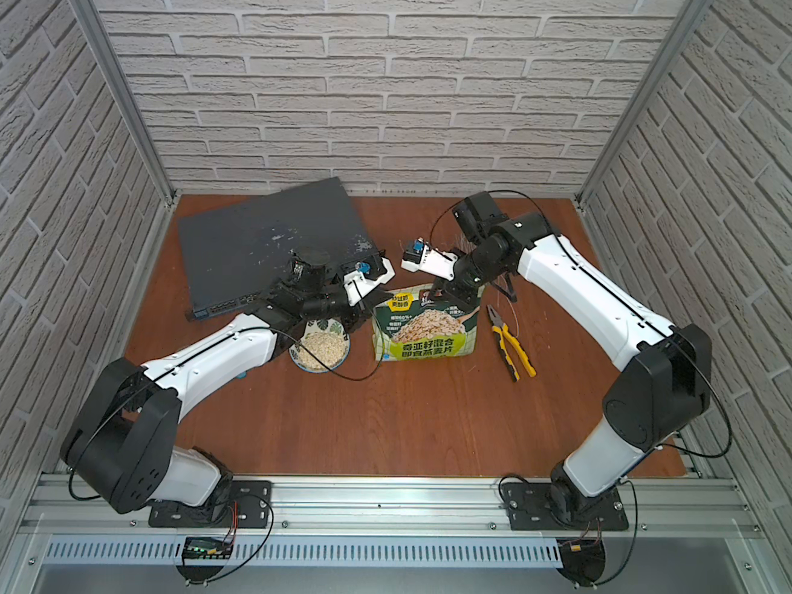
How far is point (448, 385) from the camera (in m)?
0.896
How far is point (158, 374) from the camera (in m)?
0.467
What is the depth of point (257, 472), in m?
0.796
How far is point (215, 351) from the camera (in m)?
0.531
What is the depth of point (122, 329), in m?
1.023
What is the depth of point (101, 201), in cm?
95.1
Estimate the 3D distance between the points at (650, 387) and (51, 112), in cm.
98.6
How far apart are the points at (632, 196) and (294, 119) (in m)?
0.846
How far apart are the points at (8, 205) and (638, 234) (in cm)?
127.0
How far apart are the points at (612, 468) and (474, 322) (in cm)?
33.3
